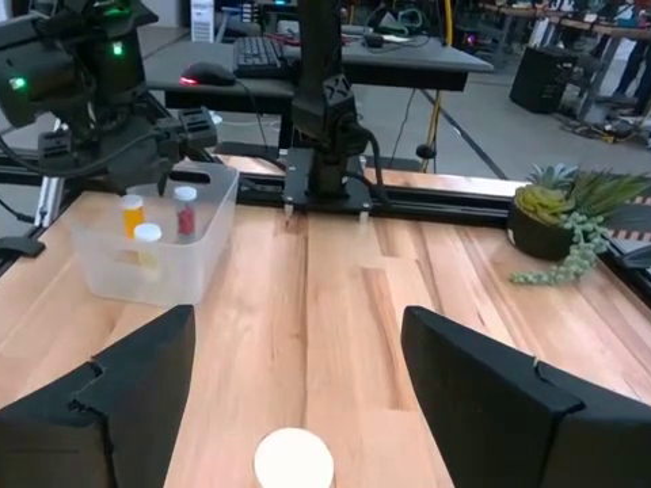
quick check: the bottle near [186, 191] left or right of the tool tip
left
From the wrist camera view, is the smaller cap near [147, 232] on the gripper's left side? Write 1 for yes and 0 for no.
1
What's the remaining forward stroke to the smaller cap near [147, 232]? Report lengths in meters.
0.324 meters
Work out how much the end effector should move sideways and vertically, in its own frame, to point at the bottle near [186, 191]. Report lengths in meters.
left: 0.104 meters, down: 0.066 meters
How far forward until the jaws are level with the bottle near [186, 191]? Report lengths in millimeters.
413 millimeters
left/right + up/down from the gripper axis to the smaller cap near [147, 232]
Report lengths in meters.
left: 0.130 meters, down: 0.087 meters
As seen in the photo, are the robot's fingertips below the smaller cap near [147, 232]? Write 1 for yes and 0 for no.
1
